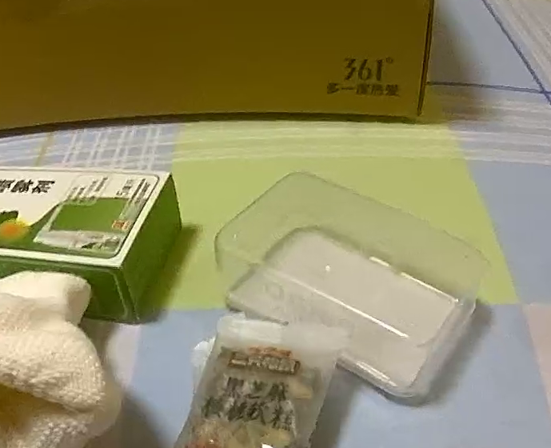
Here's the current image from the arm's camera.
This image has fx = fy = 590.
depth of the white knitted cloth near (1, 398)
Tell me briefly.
The depth is 15.4 cm.

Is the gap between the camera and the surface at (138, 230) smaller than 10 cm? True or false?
False

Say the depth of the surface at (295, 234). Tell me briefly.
It's 25.4 cm away.

